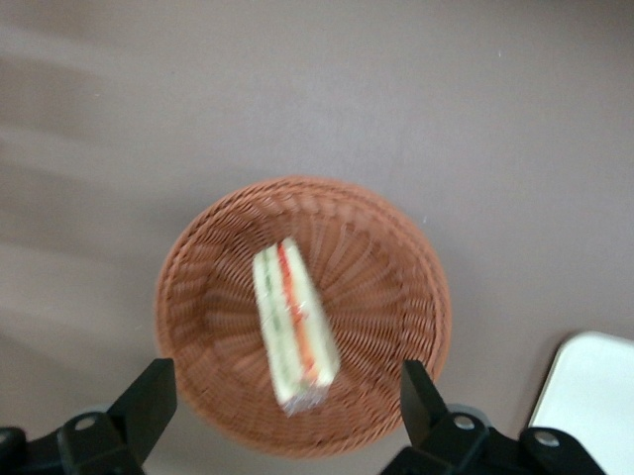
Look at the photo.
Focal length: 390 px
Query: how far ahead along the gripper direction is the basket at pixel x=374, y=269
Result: about 246 mm
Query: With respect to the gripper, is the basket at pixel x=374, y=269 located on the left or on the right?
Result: right
